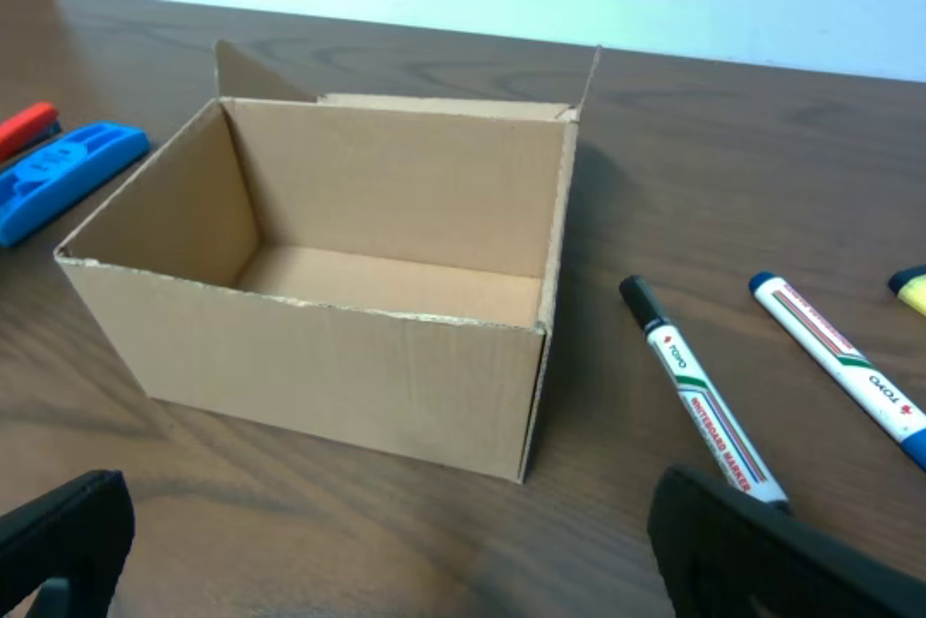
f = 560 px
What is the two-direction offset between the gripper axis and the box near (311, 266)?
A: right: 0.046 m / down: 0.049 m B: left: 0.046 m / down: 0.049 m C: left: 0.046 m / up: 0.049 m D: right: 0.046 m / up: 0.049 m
B

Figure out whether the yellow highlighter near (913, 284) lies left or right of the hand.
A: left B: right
B

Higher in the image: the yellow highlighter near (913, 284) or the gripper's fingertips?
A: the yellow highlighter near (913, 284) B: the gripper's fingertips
A

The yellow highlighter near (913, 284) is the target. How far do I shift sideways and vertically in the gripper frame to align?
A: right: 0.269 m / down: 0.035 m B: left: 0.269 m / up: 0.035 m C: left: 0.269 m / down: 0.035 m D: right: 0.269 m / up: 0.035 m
A

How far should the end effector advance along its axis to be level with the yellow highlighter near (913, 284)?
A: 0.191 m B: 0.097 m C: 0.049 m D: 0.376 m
A

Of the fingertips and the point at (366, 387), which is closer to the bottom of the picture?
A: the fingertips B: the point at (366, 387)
A

